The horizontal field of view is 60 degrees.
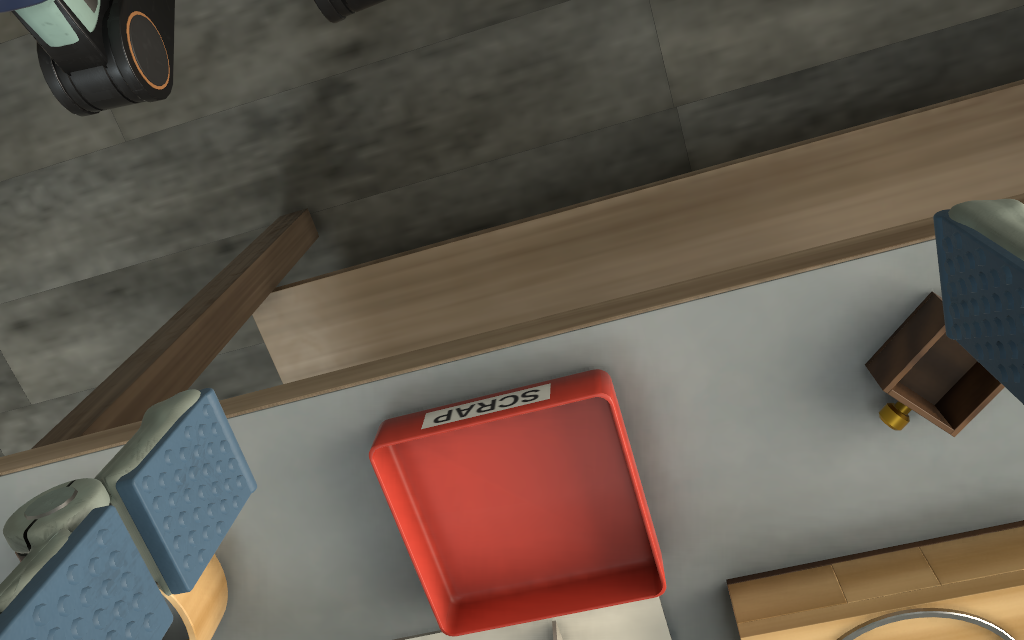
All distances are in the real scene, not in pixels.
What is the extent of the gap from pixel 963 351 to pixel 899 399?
2.48 inches

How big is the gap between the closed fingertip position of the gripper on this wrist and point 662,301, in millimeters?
431

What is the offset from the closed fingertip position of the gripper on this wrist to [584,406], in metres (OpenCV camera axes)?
(0.040, 0.052, 0.443)

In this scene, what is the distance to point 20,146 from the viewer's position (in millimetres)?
1399

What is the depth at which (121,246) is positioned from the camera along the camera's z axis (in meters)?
1.456

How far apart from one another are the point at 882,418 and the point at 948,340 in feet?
0.218

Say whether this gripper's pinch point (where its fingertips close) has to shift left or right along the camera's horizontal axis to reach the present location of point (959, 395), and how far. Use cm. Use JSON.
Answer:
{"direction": "right", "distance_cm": 28.3}

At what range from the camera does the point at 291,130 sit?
136.3 cm

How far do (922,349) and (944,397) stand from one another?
0.222 feet

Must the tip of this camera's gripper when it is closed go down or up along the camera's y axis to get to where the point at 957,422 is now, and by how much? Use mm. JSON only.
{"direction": "down", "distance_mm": 58}

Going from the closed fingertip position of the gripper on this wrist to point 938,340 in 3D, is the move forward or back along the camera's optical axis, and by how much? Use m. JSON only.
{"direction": "forward", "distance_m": 0.408}

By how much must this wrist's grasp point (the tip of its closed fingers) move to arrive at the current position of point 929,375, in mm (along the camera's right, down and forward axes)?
(268, 29, 418)

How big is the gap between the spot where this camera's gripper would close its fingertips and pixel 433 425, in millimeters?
433

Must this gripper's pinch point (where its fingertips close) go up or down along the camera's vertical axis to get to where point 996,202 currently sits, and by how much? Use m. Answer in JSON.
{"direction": "up", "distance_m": 0.027}

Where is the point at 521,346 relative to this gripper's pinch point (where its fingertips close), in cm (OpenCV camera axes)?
(-0.4, 1.0, 43.2)

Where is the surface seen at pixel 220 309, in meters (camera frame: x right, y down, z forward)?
(-0.346, -0.012, 1.048)

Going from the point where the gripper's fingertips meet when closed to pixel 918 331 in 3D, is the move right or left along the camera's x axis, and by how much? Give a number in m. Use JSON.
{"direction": "right", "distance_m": 0.247}

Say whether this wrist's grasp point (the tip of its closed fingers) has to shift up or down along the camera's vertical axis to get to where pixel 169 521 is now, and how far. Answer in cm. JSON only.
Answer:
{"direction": "down", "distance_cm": 2.7}

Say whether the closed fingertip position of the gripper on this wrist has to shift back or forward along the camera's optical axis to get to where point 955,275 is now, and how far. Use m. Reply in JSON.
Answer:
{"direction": "back", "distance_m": 0.019}

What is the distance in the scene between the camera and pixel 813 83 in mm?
1290
